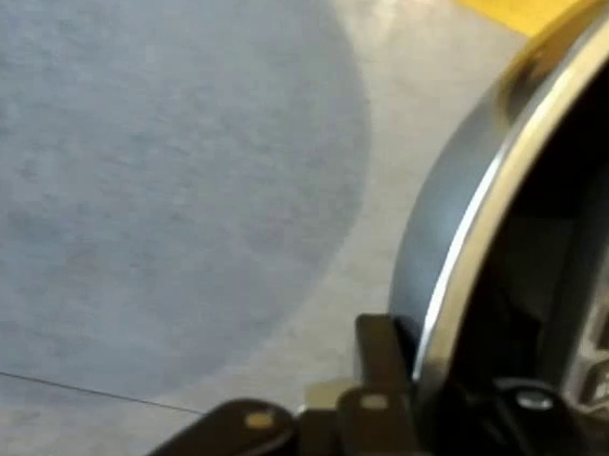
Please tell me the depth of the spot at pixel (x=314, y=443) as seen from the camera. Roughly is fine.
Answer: Close to 12 cm.
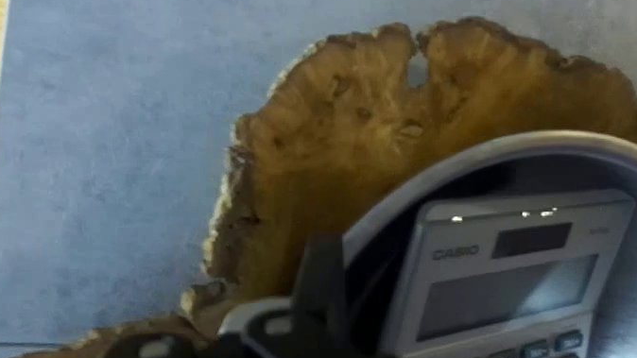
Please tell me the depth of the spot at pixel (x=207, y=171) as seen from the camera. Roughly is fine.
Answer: Close to 26 cm.
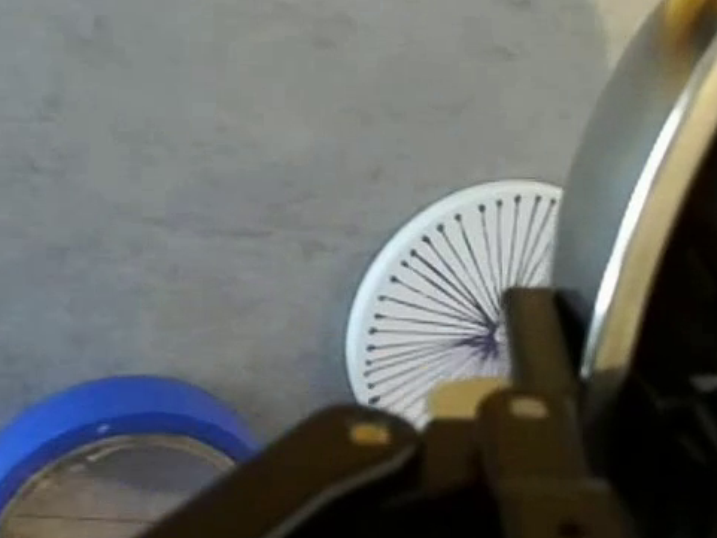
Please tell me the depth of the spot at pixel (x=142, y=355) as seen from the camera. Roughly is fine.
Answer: Close to 34 cm.
